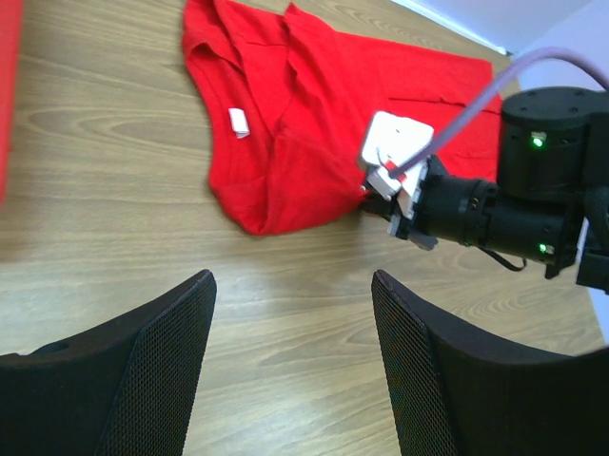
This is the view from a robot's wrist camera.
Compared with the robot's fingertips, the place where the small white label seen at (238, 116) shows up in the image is higher.
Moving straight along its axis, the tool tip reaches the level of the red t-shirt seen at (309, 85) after 328 mm.
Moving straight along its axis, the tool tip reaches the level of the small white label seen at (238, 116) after 247 mm.
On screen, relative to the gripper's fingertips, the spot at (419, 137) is higher.
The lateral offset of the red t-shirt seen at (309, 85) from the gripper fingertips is 10 mm right.
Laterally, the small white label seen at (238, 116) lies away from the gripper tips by 62 mm left.
